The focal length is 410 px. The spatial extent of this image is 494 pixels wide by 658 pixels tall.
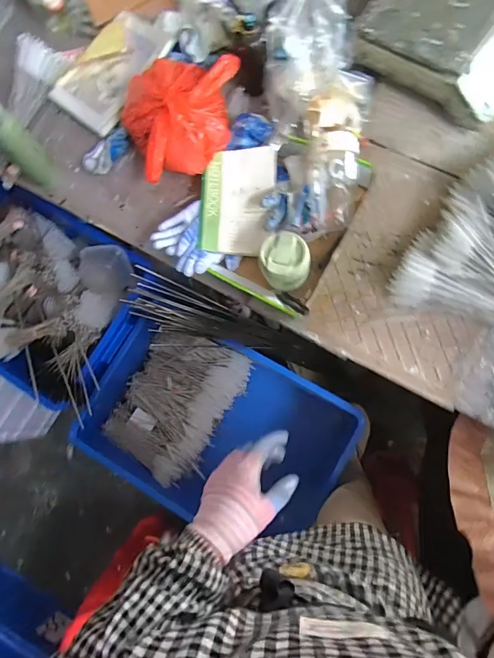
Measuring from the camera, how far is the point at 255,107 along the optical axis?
0.820 metres

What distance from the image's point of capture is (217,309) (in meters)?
0.951

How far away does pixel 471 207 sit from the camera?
2.157ft

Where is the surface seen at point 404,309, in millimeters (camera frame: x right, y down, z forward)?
(281, -34, 722)

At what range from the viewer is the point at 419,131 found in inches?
30.00

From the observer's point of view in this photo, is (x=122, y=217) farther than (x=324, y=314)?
Yes

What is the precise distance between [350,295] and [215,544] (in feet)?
1.571

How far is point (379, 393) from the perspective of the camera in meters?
1.269

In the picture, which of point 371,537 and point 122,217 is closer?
point 371,537

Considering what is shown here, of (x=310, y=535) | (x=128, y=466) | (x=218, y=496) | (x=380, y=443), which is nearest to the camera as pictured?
(x=218, y=496)

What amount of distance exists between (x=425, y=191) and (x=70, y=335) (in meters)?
0.818

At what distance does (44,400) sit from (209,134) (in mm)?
647

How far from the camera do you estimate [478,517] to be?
65.2 cm

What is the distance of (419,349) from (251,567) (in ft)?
1.455

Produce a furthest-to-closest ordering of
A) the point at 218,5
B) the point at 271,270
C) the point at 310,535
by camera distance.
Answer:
1. the point at 218,5
2. the point at 310,535
3. the point at 271,270

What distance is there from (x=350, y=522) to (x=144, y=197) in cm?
74.1

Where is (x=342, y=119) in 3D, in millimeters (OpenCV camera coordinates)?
(174, -380, 734)

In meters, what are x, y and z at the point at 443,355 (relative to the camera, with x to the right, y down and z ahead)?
(0.341, 0.046, 0.704)

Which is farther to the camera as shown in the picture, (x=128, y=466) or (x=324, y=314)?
(x=128, y=466)

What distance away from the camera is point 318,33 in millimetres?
621

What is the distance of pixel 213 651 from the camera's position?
0.301 metres

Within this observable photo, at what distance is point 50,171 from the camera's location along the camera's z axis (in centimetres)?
80.9

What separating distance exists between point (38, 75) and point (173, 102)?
369 millimetres
